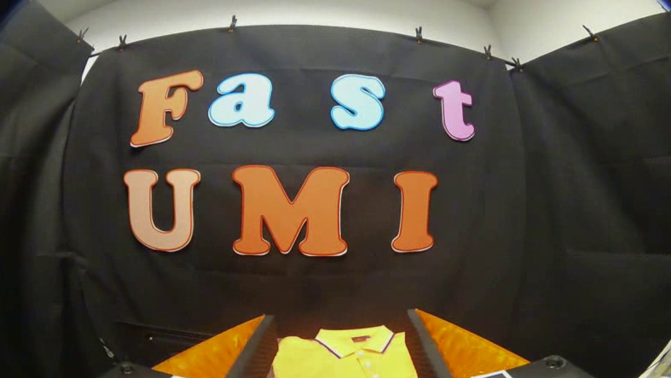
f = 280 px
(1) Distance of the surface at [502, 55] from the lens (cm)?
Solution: 116.0 cm
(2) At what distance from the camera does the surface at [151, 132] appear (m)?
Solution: 0.812 m
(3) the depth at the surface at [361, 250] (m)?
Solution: 0.878 m
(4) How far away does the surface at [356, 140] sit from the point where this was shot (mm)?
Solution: 902 mm
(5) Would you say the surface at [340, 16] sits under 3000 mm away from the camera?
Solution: yes
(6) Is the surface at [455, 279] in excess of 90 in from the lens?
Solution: no
